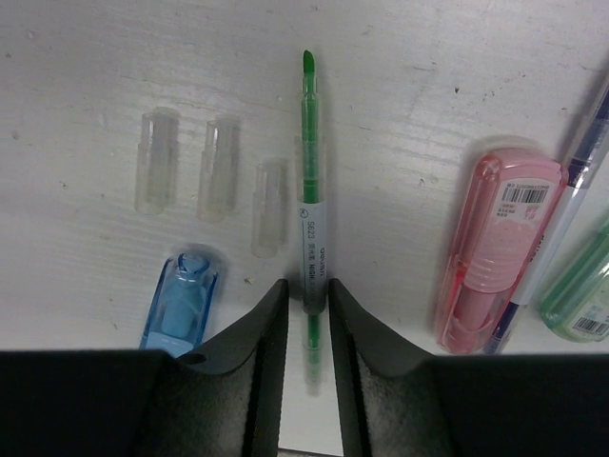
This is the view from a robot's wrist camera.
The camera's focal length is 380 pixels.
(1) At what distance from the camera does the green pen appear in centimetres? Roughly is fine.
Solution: 13 cm
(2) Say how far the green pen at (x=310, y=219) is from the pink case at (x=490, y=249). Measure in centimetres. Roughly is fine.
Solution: 6 cm
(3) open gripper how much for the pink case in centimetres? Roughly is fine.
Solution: 3 cm
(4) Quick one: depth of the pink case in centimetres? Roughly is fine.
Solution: 13 cm
